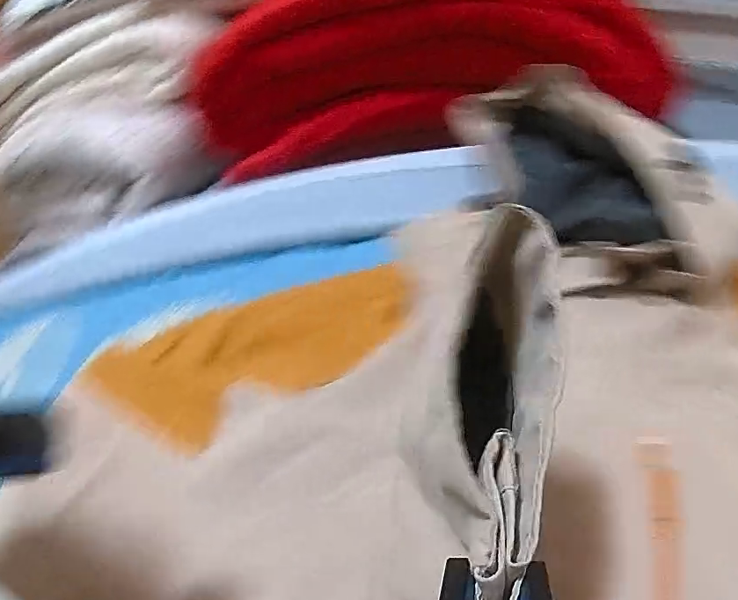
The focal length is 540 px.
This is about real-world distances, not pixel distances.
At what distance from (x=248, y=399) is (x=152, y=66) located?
1.929 feet

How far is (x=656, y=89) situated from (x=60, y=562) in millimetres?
646

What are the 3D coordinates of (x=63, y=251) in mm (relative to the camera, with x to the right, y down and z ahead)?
(-449, -97, 707)

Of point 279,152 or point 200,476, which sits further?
point 279,152

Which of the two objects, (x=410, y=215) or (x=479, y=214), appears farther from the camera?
(x=410, y=215)

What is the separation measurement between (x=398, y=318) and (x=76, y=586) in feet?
0.863

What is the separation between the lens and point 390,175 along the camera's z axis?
1.786ft

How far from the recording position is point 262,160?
665 mm

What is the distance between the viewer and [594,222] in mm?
362

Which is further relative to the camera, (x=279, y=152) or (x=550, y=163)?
(x=279, y=152)

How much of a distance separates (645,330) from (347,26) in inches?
17.29

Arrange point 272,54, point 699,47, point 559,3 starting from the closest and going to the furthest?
1. point 559,3
2. point 272,54
3. point 699,47

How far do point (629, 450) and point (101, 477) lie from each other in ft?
1.044

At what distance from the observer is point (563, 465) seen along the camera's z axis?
0.243 m

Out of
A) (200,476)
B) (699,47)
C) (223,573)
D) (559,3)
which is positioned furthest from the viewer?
(699,47)

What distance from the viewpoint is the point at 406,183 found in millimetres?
530

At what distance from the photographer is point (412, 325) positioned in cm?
34.2

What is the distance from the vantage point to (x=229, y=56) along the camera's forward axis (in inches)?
22.92

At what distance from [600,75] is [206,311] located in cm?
43.6

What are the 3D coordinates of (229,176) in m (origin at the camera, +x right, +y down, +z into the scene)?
(-0.188, -0.168, 0.694)

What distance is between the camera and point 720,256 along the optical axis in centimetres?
27.1

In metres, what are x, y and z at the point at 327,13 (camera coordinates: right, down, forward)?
(-0.060, -0.310, 0.529)

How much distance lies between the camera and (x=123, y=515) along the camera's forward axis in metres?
0.281
